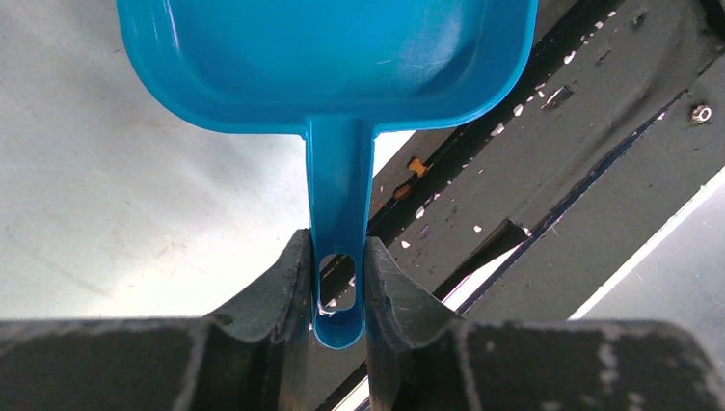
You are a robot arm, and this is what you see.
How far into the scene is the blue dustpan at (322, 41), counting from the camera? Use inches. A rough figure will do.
That's 5 in.

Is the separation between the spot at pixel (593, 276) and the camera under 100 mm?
no

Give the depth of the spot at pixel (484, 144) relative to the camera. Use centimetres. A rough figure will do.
About 20 cm from the camera.

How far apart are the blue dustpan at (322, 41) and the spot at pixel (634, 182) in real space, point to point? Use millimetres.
I get 188 mm.

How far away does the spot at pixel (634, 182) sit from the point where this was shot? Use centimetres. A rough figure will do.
Looks like 22 cm.

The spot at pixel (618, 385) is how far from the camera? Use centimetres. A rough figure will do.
About 3 cm.

